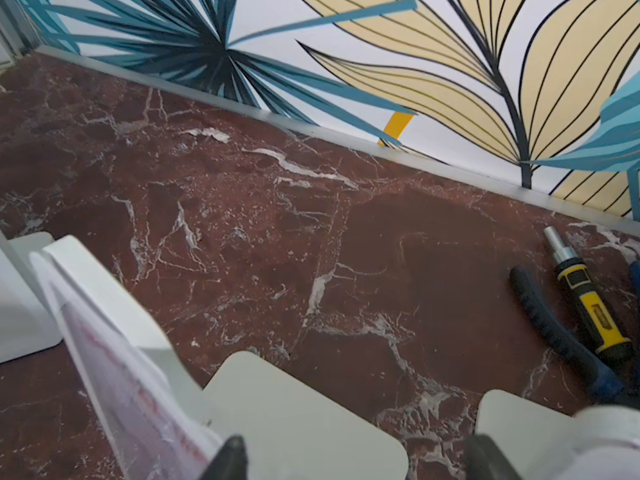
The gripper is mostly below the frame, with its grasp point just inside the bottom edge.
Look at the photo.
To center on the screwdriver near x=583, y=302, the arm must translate right.
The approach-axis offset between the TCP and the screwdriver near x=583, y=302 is 22cm.
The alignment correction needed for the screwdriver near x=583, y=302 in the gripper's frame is 18cm to the right and 13cm down.
